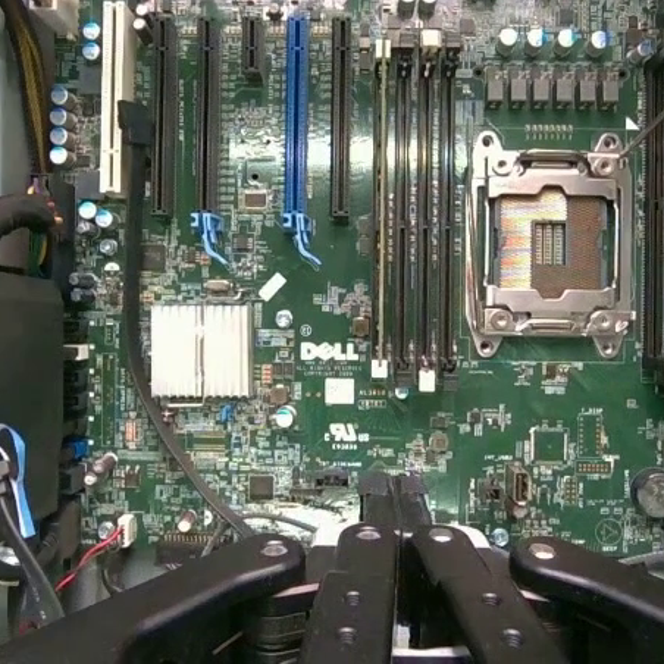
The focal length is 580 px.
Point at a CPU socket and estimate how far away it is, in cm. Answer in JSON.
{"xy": [548, 212], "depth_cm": 26.2}
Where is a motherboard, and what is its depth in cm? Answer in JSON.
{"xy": [417, 266], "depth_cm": 26.3}
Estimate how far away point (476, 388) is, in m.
0.266
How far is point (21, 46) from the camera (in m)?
0.247
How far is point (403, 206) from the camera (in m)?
0.262
